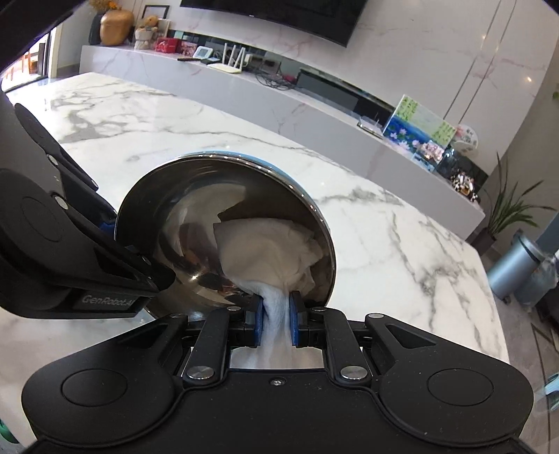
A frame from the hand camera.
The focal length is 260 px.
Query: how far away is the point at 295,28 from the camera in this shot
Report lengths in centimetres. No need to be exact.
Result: Maybe 117 centimetres.
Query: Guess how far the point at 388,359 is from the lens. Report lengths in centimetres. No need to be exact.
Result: The camera is 6 centimetres from the point at 388,359.
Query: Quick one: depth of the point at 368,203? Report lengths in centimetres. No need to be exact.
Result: The depth is 42 centimetres.
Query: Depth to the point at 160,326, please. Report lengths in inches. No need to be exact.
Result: 3 inches, roughly.
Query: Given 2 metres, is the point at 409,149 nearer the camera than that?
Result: Yes.
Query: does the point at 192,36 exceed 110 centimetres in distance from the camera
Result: Yes.
